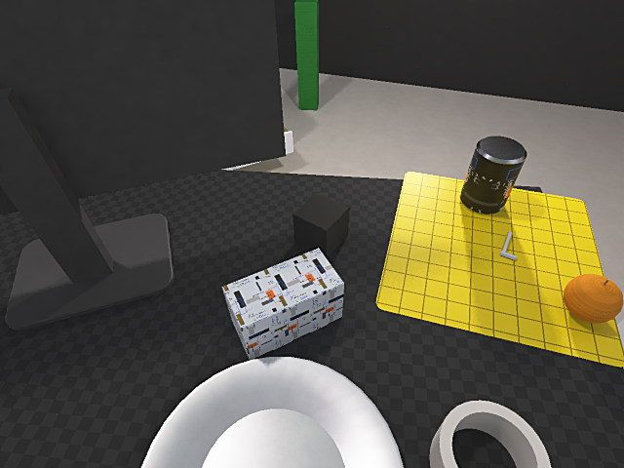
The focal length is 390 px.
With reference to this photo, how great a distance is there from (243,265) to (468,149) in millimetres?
1931

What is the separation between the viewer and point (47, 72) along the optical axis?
400 millimetres

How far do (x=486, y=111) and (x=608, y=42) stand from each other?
706 millimetres

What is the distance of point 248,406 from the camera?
44.2 cm

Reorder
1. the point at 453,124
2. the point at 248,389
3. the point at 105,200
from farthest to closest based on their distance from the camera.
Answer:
the point at 453,124 > the point at 105,200 > the point at 248,389

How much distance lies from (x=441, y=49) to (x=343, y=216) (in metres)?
2.384

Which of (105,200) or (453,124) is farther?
(453,124)

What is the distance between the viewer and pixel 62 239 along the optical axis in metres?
0.509

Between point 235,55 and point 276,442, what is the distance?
0.428 metres

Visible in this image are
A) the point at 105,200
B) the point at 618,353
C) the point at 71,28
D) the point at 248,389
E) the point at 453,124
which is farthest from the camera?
the point at 453,124

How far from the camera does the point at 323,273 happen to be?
1.583ft

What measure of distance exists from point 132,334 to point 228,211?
254mm

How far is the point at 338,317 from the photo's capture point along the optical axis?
1.711ft

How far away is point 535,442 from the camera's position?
374 millimetres

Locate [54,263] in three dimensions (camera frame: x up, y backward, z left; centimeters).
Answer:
(-4.5, -58.9, 38.6)

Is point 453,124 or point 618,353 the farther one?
point 453,124

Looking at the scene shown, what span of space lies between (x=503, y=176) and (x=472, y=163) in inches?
2.08

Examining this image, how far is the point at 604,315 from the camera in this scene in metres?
0.481

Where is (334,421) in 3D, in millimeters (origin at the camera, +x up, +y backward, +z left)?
(-204, -428, -25)

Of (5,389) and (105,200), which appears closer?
(5,389)

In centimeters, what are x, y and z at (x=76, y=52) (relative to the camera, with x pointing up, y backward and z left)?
(18.3, -39.6, 23.7)

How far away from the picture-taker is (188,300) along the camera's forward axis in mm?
550

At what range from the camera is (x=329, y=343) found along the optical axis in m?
0.501
